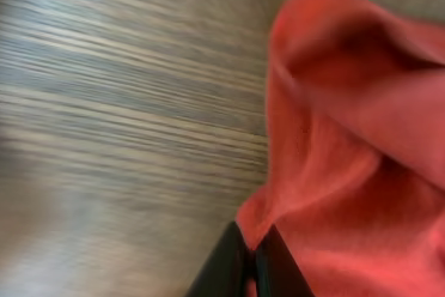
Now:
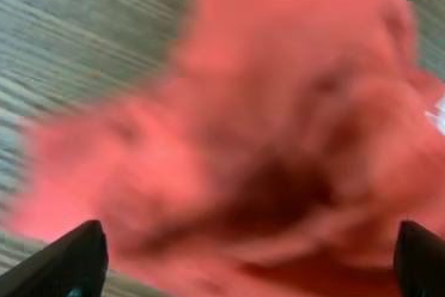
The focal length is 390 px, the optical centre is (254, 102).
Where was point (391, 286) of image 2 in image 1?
out of view
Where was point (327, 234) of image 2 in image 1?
out of view
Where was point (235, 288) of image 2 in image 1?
out of view
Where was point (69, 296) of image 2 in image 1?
on the gripper
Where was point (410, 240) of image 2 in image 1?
on the gripper
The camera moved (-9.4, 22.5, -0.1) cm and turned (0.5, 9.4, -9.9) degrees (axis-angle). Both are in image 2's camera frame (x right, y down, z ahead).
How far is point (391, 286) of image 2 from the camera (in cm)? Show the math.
Same point in image 1: out of view, so can't triangulate
Estimated depth ≈ 21.3 cm
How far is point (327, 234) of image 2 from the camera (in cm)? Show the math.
Same point in image 1: out of view, so can't triangulate
Estimated depth ≈ 19.9 cm
